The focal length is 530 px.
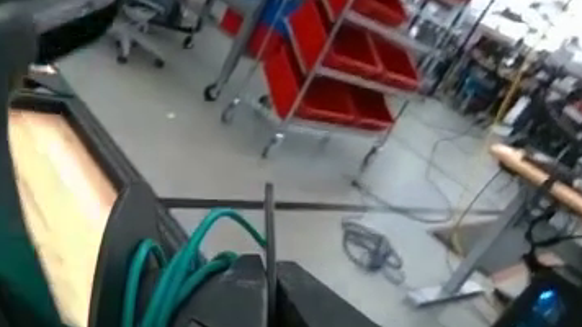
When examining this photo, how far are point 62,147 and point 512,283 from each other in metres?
3.05

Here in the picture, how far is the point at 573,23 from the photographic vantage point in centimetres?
508.6

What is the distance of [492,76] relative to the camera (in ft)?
17.68

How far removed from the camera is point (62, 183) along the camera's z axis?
51.4 centimetres

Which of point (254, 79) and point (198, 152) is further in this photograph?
point (254, 79)

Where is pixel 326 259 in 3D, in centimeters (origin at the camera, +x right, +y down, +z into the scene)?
(15.0, 43.1, 239.4)

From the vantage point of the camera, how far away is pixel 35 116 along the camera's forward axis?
0.61 m

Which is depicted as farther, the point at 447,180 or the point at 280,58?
the point at 447,180

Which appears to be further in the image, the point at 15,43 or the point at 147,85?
the point at 147,85

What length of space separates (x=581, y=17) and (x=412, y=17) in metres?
2.42

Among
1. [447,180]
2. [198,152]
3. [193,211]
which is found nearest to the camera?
[193,211]

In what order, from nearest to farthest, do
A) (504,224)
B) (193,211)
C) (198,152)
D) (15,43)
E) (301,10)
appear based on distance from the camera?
(15,43)
(193,211)
(504,224)
(198,152)
(301,10)

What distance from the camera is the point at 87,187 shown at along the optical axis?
0.53 meters

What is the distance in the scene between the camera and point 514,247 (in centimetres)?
261.7

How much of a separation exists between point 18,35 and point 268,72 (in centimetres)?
329.1

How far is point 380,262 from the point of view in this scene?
2654 mm

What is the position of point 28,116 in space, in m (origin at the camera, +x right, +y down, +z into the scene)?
(-0.313, -0.056, 0.597)

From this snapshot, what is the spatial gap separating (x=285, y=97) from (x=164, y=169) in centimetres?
106.1

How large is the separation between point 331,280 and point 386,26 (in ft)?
5.53

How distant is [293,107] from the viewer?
3.14 m

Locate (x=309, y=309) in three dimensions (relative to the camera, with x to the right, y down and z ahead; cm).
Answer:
(0.3, 2.2, 7.9)

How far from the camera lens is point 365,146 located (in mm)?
4372

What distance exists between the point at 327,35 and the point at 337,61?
0.17 m
